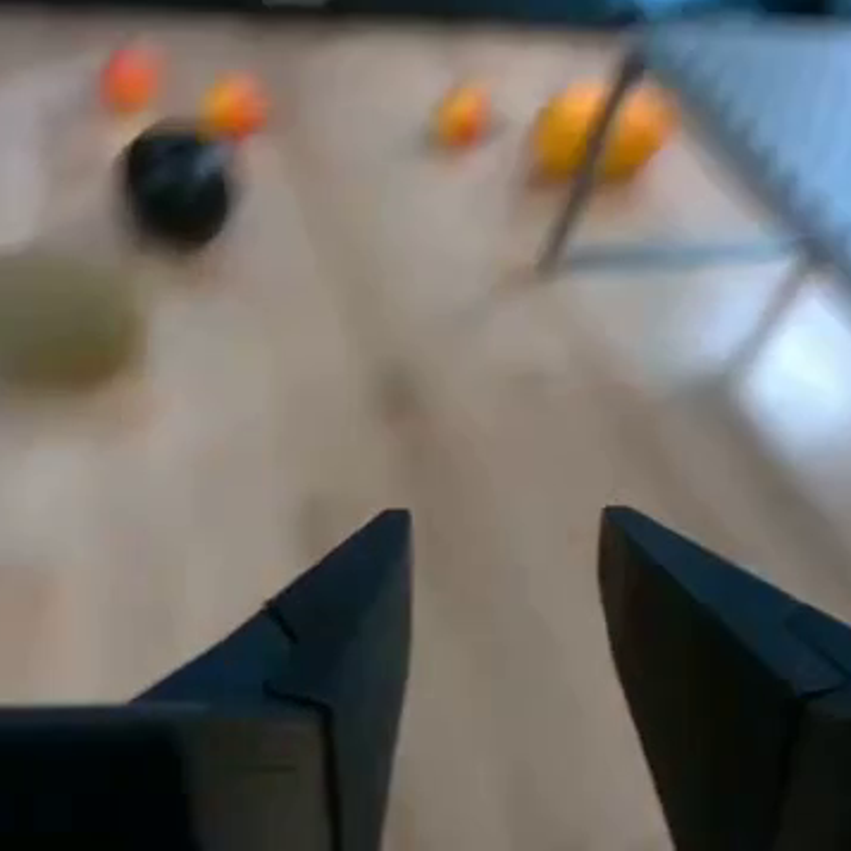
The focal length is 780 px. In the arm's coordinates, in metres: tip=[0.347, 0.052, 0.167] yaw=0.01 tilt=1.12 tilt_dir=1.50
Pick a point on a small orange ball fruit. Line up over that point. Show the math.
Small orange ball fruit: pixel (232, 108)
Spot straight below the gripper: below the picture
Offset right in the picture ≈ -0.118 m
Offset up in the picture ≈ 0.377 m
Picture right, in the arm's axes = (cos(yaw), sin(yaw)) = (cos(0.01), sin(0.01)) = (1.000, 0.010)
Picture up, in the arm's axes = (-sin(yaw), cos(yaw)) = (-0.010, 1.000)
Move = offset right × picture right + offset up × picture up = -0.118 × (1.000, 0.010) + 0.377 × (-0.010, 1.000) = (-0.122, 0.376) m
Target = tip + move = (0.347, 0.052) + (-0.122, 0.376) = (0.225, 0.428) m
Distance to move = √((-0.122)² + 0.376²) = 0.395 m
Lined up already (within 0.02 m)? 0.395 ≥ 0.02, so no
